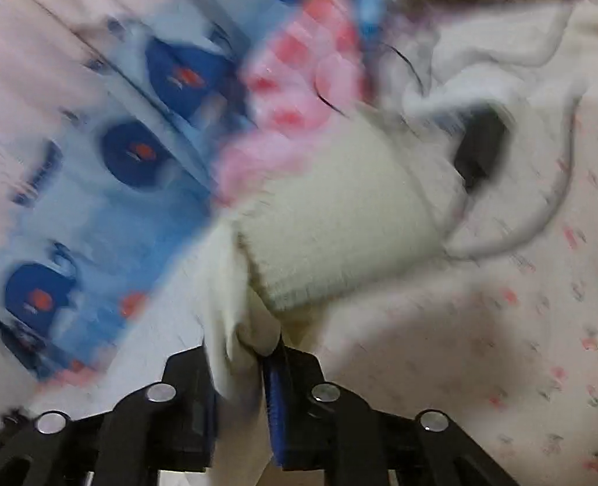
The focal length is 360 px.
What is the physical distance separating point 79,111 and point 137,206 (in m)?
0.303

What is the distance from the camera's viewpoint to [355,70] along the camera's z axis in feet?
1.684

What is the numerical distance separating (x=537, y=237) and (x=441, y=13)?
39.4 centimetres

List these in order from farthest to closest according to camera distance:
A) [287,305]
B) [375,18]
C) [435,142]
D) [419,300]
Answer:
[375,18]
[435,142]
[419,300]
[287,305]

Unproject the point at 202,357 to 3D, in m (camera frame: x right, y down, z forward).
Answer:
(-0.027, 0.033, 0.097)

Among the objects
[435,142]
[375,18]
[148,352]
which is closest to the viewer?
[435,142]

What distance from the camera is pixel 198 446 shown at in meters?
0.068

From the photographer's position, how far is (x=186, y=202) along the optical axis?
0.890 metres

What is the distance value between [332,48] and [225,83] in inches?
11.61

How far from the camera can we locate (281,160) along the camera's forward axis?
528mm

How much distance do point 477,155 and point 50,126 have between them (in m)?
0.934

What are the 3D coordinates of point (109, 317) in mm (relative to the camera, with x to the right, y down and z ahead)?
(-513, 211, 869)

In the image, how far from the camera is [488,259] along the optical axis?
26.8cm

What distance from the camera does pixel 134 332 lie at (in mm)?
836

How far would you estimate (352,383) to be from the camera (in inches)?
12.03

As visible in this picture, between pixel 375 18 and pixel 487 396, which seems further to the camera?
pixel 375 18

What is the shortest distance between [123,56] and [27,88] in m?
0.320

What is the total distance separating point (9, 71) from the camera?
63.7 cm

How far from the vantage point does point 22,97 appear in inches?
26.50

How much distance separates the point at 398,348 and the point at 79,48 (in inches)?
33.73

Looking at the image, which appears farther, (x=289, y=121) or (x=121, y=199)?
(x=121, y=199)

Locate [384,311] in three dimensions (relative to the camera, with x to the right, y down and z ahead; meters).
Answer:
(0.084, 0.065, 0.333)
